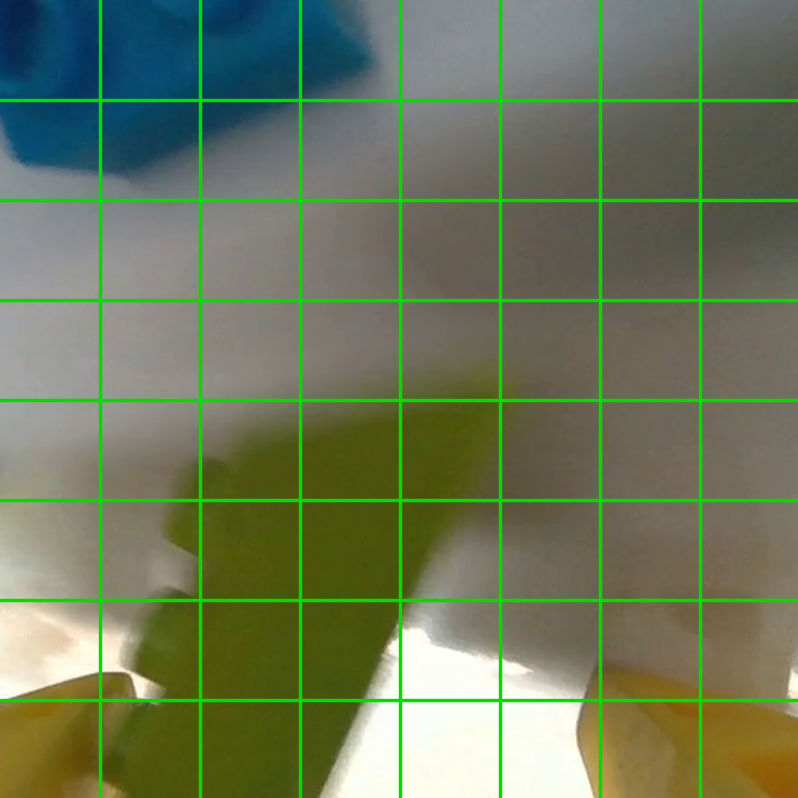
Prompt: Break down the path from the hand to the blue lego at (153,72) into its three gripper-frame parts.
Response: left: 1.9 centimeters; up: 7.5 centimeters; forward: 0.0 centimeters

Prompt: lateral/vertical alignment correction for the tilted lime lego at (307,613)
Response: left: 0.6 centimeters; up: 2.4 centimeters

